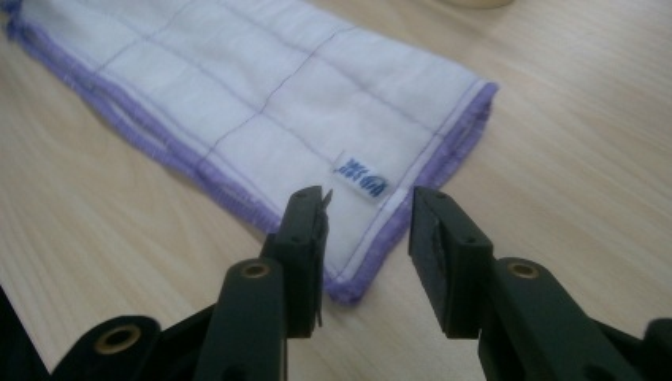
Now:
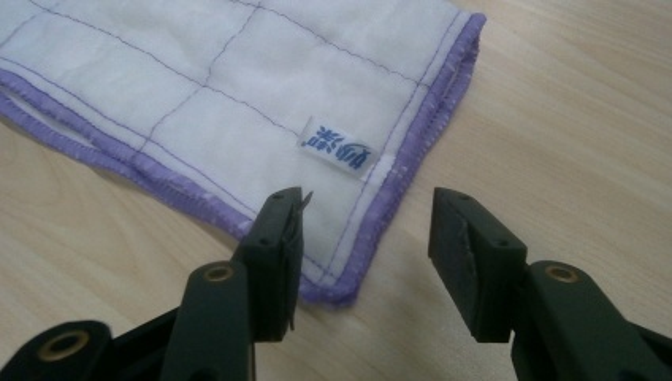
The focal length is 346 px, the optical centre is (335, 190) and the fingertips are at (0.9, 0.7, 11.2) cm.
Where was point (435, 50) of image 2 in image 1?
[452, 108]
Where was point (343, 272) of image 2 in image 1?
[352, 278]
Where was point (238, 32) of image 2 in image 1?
[293, 73]
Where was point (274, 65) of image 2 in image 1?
[319, 104]
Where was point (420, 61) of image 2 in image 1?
[439, 115]
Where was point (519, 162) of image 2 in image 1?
[513, 210]
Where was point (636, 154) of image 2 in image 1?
[617, 217]
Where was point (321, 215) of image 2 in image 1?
[342, 229]
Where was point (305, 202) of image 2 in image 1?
[326, 200]
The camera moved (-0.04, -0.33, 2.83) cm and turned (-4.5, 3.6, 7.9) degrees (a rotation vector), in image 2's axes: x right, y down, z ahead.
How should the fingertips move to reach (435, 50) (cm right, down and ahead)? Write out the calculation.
In image 1: (452, 108)
Lens distortion: small
Without the rotation = (452, 108) rotated by (4.5, -3.6, -7.9) degrees = (417, 66)
Shift in x = 417 − 435 = -18 px
Pixels from centre = 417 − 335 = 82 px
Depth = (focal length × move right − pixels from centre × move ahead) / shift = (346 × (-0.04) − 82 × 2.83) / (-18) = (-13.84 − 232.06) / (-18) = -245.9 / (-18) = 13.7 cm
Right of the camera = (x − centre x) × depth / focal length = (435 − 335) × 13.7 / 346 = 4.0 cm
Down from the camera = (y − centre y) × depth / focal length = (50 − 190) × 13.7 / 346 = -5.5 cm
From the fingertips = (right, down, depth) − fingertips = (4.0, -5.5, 13.7) − (0.9, 0.7, 11.2) = (3.1, -6.2, 2.5) cm
Between the fingers? no
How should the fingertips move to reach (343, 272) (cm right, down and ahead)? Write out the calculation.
In image 1: (352, 278)
Lens distortion: small
Without the rotation = (352, 278) rotated by (4.5, -3.6, -7.9) degrees = (340, 248)
Shift in y = 248 − 272 = -24 px
Pixels from centre = 248 − 190 = 58 px
Depth = (focal length × move down − pixels from centre × move ahead) / shift = (346 × (-0.33) − 58 × 2.83) / (-24) = (-114.18 − 164.14) / (-24) = -278.32 / (-24) = 11.6 cm
Right of the camera = (x − centre x) × depth / focal length = (343 − 335) × 11.6 / 346 = 0.3 cm
Down from the camera = (y − centre y) × depth / focal length = (272 − 190) × 11.6 / 346 = 2.7 cm
From the fingertips = (right, down, depth) − fingertips = (0.3, 2.7, 11.6) − (0.9, 0.7, 11.2) = (-0.6, 2.0, 0.4) cm
Between the fingers? no
